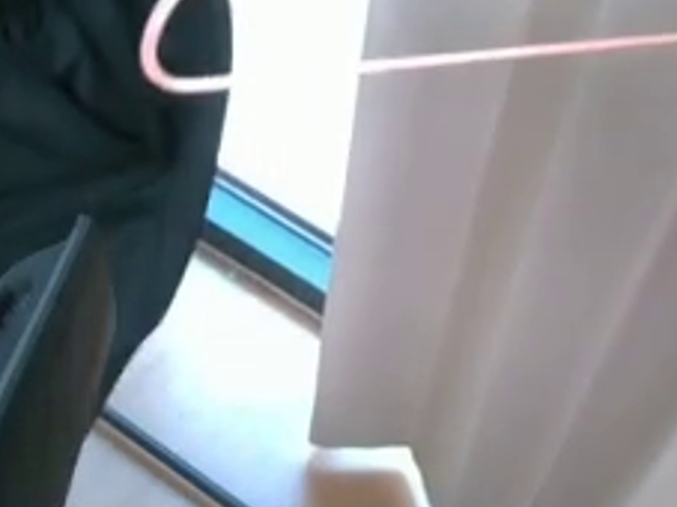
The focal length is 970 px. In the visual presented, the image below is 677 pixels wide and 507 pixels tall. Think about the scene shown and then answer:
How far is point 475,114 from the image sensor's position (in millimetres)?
834

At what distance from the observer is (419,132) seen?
893 mm

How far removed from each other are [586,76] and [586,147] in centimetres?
7.1

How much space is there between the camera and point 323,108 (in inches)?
52.79

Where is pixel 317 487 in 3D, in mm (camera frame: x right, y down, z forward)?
(-28, 317, 1275)

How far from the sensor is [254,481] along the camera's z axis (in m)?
1.27

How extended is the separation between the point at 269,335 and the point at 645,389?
2.097 feet

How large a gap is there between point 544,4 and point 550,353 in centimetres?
40.4

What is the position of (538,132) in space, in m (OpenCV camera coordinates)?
(0.170, -0.102, 0.808)

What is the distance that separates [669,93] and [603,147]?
0.08m

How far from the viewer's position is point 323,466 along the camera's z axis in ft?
4.26

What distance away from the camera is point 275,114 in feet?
4.63

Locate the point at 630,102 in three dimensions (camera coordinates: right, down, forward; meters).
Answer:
(0.225, -0.115, 0.728)

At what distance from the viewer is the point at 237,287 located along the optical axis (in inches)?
57.83

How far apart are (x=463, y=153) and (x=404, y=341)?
334 millimetres

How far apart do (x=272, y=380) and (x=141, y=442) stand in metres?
0.21

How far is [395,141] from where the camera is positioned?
0.92 metres

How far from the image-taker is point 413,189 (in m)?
0.95
